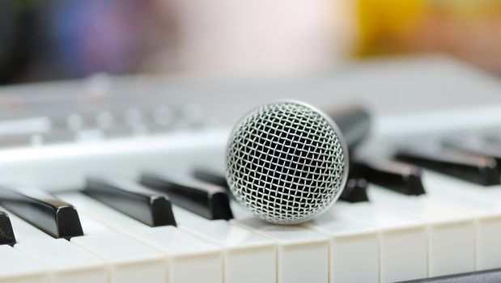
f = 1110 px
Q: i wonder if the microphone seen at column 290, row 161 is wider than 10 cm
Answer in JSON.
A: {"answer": false}
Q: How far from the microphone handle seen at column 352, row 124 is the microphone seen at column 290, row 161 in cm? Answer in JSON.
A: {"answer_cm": 12.8}
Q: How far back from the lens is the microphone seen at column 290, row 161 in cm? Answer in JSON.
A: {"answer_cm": 50.3}
